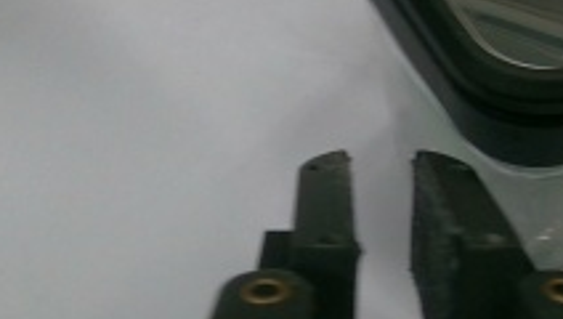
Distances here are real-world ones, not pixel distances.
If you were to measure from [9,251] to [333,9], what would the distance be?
0.147 metres

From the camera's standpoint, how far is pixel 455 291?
7.5 cm

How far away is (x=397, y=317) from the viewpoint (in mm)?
159

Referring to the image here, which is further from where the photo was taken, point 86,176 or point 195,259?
point 86,176

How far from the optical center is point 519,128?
0.308ft

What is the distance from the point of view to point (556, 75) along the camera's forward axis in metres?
0.089

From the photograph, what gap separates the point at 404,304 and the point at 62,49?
0.182 meters

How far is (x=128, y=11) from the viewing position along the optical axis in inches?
10.13

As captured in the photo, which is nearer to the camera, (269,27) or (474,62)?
(474,62)

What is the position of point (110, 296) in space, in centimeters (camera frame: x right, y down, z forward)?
(-5.4, 4.4, 18.8)

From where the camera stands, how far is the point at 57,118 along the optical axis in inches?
9.28

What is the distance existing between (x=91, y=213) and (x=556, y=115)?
6.38 inches

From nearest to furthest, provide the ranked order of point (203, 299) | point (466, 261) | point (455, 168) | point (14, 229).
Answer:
point (466, 261) < point (455, 168) < point (203, 299) < point (14, 229)

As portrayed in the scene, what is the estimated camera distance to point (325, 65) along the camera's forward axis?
8.36 inches

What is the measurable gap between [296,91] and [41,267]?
10.5 cm

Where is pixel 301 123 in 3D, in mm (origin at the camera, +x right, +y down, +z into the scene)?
(8, -12, 202)

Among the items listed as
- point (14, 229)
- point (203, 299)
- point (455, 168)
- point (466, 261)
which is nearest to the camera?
point (466, 261)

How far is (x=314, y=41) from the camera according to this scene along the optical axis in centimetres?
22.0

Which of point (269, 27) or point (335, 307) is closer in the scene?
point (335, 307)

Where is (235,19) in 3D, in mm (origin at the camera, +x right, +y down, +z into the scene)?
(-18, -56, 237)

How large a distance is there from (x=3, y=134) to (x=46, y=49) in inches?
1.71

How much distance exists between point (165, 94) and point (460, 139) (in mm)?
158

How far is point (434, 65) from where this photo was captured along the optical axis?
102 millimetres
